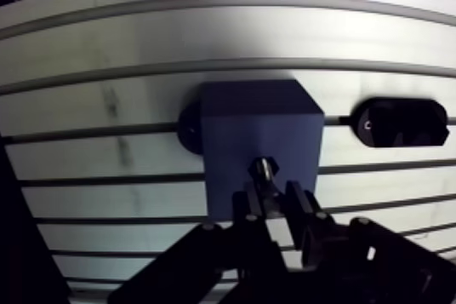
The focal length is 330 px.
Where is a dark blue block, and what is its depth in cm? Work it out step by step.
Position in the image: (259, 128)
Endpoints: (203, 151), (319, 147)
Span in the image = √((319 - 203)² + (151 - 147)²) = 116 px
Physical span ≈ 7.2 cm
Distance = focal length × physical span / span in the image = 330 × 7.2 / 116 = 20.5 cm
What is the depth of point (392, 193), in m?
0.31
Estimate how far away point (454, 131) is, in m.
0.27
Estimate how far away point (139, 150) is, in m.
0.28
